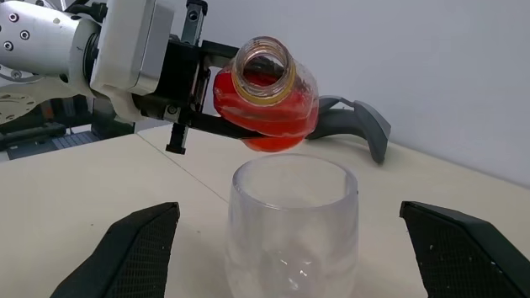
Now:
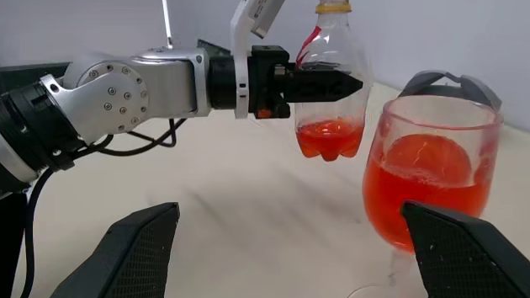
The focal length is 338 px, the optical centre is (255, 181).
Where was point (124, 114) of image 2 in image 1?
moved
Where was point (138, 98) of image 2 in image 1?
moved
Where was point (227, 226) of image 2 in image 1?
hidden
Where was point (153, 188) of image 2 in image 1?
[70, 228]
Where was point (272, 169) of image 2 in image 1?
[201, 204]
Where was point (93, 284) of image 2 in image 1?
on the gripper
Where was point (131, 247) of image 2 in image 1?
on the gripper
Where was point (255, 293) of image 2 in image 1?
out of view
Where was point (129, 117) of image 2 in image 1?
moved
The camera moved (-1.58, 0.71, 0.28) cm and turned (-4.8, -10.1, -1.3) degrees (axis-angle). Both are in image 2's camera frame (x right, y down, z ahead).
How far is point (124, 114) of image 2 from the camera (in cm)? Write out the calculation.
Match in image 1: it moved, so can't triangulate
Estimated depth: about 26.2 cm
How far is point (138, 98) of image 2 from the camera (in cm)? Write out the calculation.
Match in image 1: it moved, so can't triangulate
Estimated depth: about 26.1 cm
